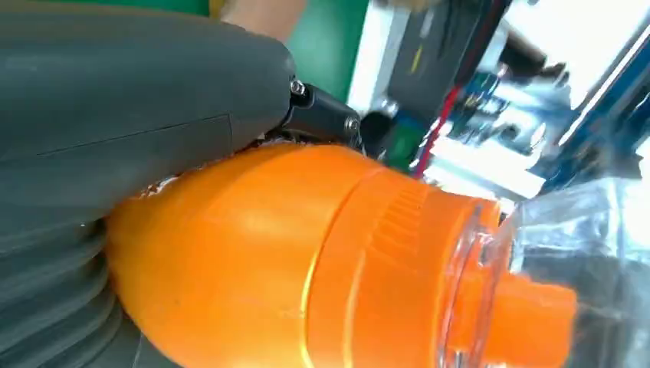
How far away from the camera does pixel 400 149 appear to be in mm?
2685

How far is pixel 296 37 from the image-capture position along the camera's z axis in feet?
1.774

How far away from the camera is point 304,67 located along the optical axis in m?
0.602

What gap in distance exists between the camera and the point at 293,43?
0.540 m
